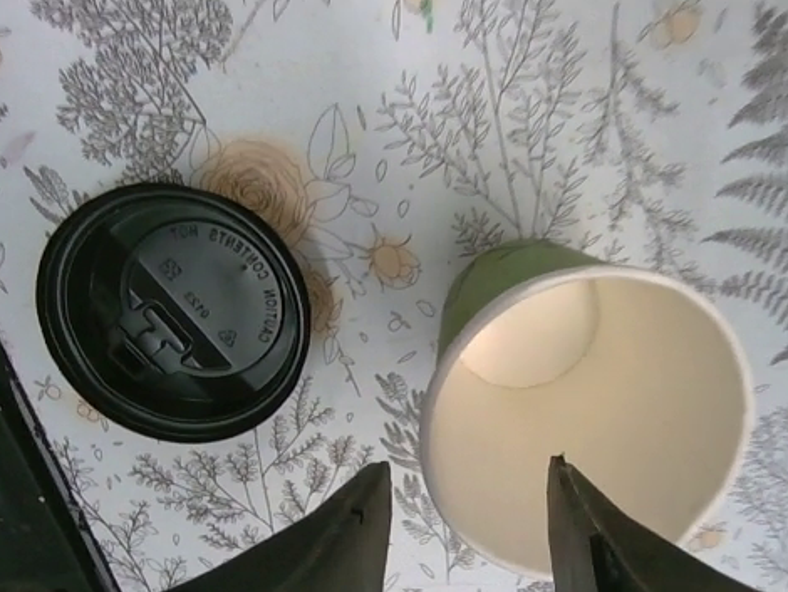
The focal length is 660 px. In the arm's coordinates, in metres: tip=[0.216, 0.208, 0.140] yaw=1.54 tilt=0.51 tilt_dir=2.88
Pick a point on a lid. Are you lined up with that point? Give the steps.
Lid: pixel (175, 307)
Spot straight below the gripper: (433, 324)
Error right in the picture ≈ -0.095 m
Error up in the picture ≈ 0.012 m
Picture right, in the arm's axes = (cos(yaw), sin(yaw)) = (cos(1.54), sin(1.54)) = (0.031, 1.000)
Picture up, in the arm's axes = (-sin(yaw), cos(yaw)) = (-1.000, 0.031)
Move = error right * picture right + error up * picture up = -0.095 * (0.031, 1.000) + 0.012 * (-1.000, 0.031) = (-0.015, -0.095) m
New position = tip + move = (0.216, 0.208) + (-0.015, -0.095) = (0.201, 0.113) m
Length of the move = sqrt((-0.015)^2 + (-0.095)^2) = 0.096 m
Lined up (within 0.02 m)? 0.096 >= 0.02, so no
